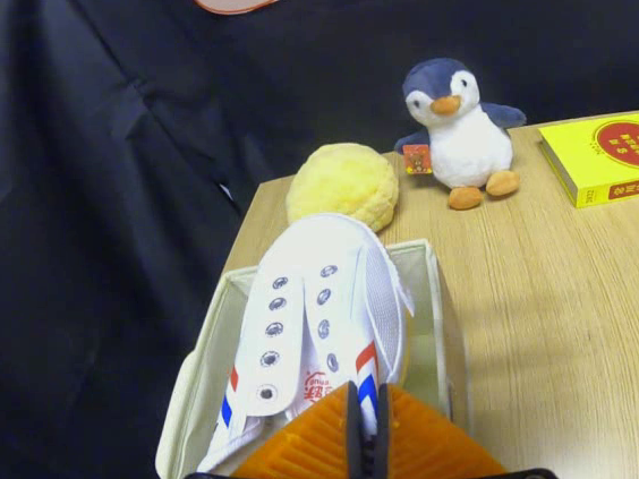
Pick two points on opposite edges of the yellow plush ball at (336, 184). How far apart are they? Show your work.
Physical span ~ 14.8 cm
Edges: (292, 180), (400, 191)
Span in the image = sqrt((400 - 292)**2 + (191 - 180)**2) = 109 px
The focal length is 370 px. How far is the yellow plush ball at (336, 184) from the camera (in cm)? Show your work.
Depth = focal length * physical span / span in the image = 370 * 14.8 / 109 = 50.2 cm
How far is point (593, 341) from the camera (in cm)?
31.4
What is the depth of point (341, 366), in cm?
14.6
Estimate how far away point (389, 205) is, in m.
0.500
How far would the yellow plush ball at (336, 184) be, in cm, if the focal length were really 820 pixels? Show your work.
Depth = focal length * physical span / span in the image = 820 * 14.8 / 109 = 111.3 cm
